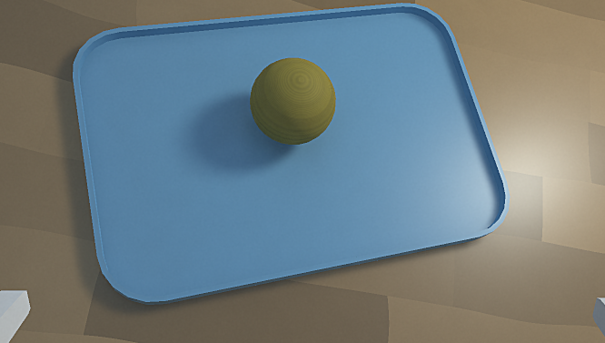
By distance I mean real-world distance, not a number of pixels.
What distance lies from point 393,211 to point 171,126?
16.3cm

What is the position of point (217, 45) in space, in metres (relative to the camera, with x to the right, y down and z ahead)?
(-0.062, -0.091, 0.429)

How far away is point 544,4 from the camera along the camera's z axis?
1.667 feet

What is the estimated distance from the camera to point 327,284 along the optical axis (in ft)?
1.25

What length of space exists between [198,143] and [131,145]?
44 millimetres

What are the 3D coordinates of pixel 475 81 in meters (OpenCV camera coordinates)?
(0.135, -0.070, 0.465)

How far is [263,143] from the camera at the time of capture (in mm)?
407

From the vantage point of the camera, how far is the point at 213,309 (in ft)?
1.19

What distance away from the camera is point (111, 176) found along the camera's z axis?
378mm

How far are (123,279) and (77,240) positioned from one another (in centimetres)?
3.9

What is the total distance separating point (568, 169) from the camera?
0.45m

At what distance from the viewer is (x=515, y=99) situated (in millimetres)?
465

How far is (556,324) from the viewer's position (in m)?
0.40
